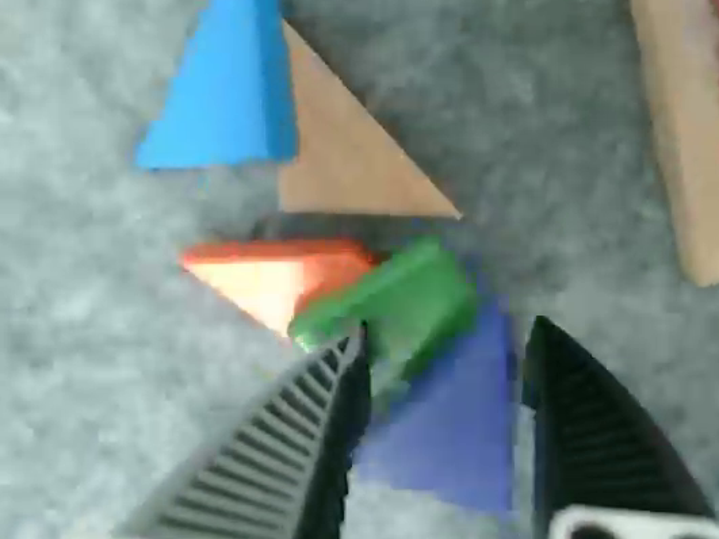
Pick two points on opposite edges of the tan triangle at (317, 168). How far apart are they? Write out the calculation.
True span ~ 2.4 cm
Edge pixels: (280, 202), (373, 118)
Apparent span = sqrt((373 - 280)**2 + (202 - 118)**2) = 125 px
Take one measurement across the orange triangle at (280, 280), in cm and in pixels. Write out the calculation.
True span ~ 2.0 cm
Edge pixels: (280, 241), (282, 336)
Apparent span = sqrt((282 - 280)**2 + (336 - 241)**2) = 95 px
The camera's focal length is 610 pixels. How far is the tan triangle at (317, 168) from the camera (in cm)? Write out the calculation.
Distance = focal length * true span / apparent span = 610 * 2.4 / 125 = 11.7 cm
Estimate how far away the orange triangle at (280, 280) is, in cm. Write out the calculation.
Distance = focal length * true span / apparent span = 610 * 2.0 / 95 = 12.8 cm
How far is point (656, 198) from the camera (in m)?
0.13
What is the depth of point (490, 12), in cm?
11.3
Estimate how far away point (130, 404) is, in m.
0.15
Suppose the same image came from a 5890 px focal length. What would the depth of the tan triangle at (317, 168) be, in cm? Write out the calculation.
Distance = focal length * true span / apparent span = 5890 * 2.4 / 125 = 113.1 cm
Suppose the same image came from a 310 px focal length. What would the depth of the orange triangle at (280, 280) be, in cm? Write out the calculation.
Distance = focal length * true span / apparent span = 310 * 2.0 / 95 = 6.5 cm
